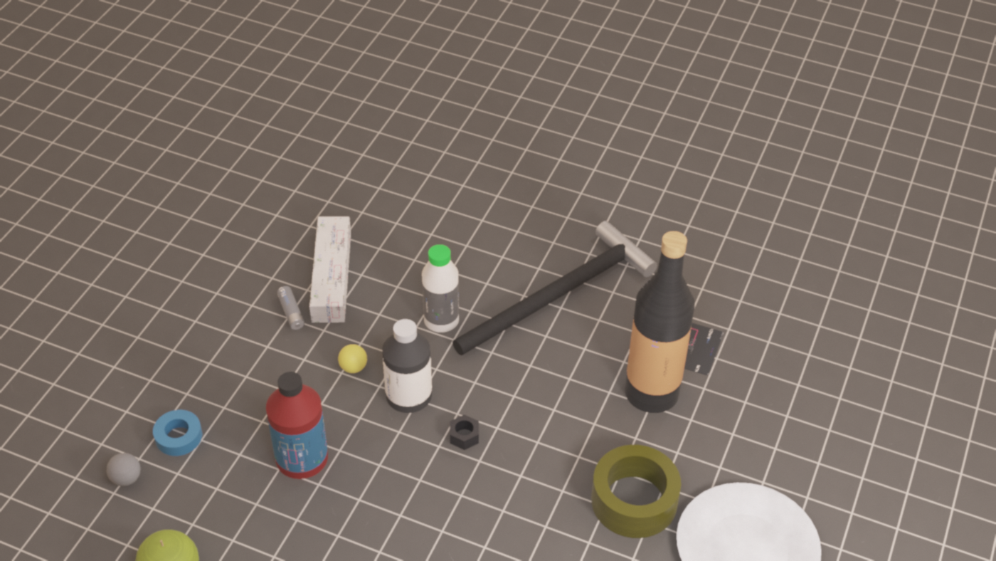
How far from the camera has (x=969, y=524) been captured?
1794 mm

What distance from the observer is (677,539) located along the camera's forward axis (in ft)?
5.749

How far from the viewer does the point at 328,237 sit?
207.8cm

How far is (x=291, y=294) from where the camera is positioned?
2024mm

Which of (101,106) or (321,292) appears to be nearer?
(321,292)

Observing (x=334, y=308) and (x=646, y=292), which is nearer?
(x=646, y=292)

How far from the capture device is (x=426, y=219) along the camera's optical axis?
84.93 inches

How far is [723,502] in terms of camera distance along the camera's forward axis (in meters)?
1.798

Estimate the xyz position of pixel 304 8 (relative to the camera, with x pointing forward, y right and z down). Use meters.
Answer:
(2.517, -0.350, -0.490)

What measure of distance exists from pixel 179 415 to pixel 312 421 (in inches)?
8.94

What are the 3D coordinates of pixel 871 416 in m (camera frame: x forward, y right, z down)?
(1.909, 0.512, 0.187)

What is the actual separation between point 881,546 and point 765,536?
5.80 inches

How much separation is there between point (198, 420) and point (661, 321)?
63.3cm

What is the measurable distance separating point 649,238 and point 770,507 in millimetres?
508

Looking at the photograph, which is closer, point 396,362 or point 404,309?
point 396,362

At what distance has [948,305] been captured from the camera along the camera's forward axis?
2.049 metres

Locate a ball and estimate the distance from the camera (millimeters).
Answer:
[123, 469], 1790 millimeters

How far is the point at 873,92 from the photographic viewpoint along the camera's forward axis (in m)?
2.375
